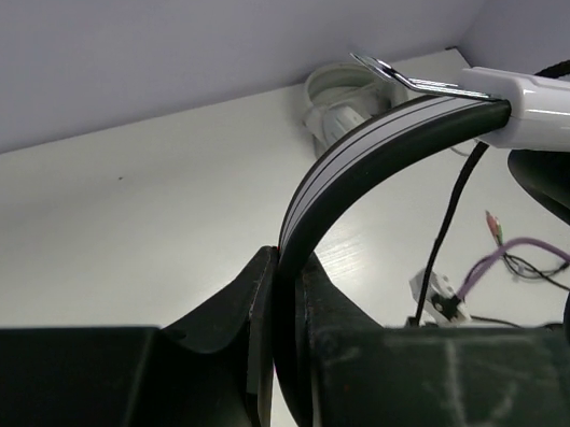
### distance from camera to the spot at pixel [564, 140]?
9.8 cm

### Between the spot at pixel [453, 368] and the spot at pixel [228, 144], how much farther out is the latter?
65.8 cm

### How much deeper does the spot at pixel [292, 10] sit in the image than the spot at pixel [41, 6]?
15.3 cm

### Tell me the distance from the viewpoint to the spot at pixel [346, 230].
65.2 cm

### Let me know the depth of the spot at pixel [148, 71].
61.0 cm

